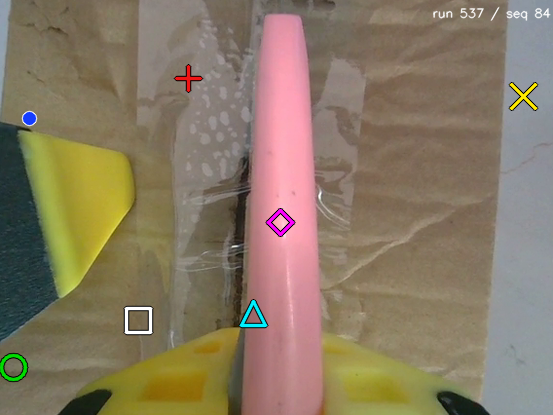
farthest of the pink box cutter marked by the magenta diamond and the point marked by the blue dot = point marked by the blue dot
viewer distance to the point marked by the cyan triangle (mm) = 61
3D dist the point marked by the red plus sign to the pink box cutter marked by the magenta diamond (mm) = 58
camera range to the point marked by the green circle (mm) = 101
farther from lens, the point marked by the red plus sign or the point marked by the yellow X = point marked by the yellow X
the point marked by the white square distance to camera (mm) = 104
